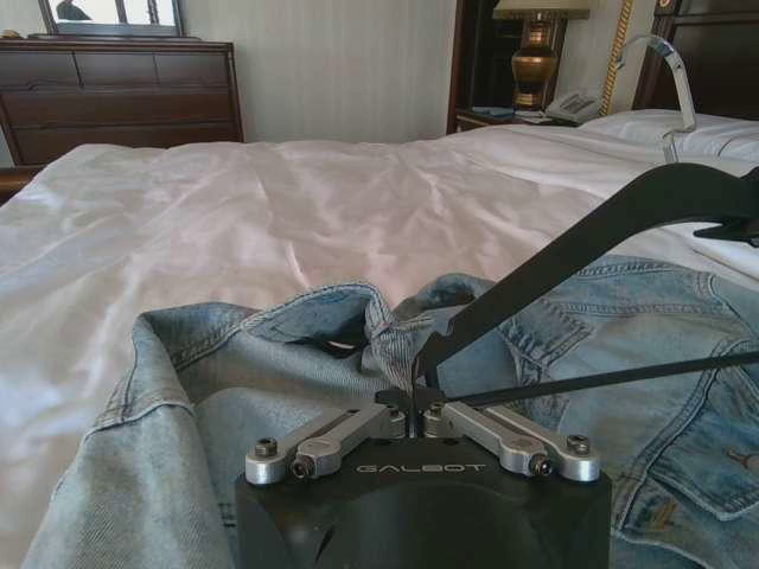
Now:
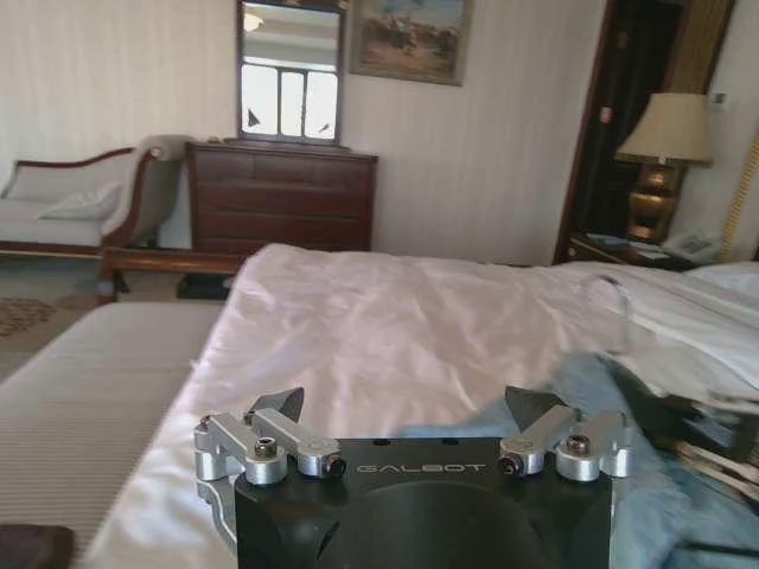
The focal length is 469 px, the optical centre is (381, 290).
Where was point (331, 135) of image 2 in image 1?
[174, 23]
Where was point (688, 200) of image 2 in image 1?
[569, 60]
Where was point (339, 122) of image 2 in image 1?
[183, 8]
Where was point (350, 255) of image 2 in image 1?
[187, 147]
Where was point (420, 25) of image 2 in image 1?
out of view
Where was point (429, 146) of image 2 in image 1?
[295, 29]
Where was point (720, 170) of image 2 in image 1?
[597, 19]
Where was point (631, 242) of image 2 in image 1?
[517, 111]
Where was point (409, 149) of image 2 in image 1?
[272, 35]
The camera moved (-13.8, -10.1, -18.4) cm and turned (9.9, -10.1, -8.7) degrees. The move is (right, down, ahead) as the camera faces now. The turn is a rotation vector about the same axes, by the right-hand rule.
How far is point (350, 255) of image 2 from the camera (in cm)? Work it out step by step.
Same point in image 1: (187, 147)
Lens distortion: small
Corrected for the turn = (187, 147) rotated by (-9.9, 10.1, 8.7) degrees = (299, 218)
Shift in x = 299 - 350 = -51 px
Pixels from centre = 299 - 381 = -82 px
Depth = (focal length * move right - pixels from centre * move ahead) / shift = (469 * (-13.8) - (-82) * (-18.4)) / (-51) = (-6472.2 - 1508.8) / (-51) = -7981 / (-51) = 156.5 cm
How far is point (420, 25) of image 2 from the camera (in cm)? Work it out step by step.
Same point in image 1: out of view, so can't triangulate
Depth by eye ≈ 318.1 cm
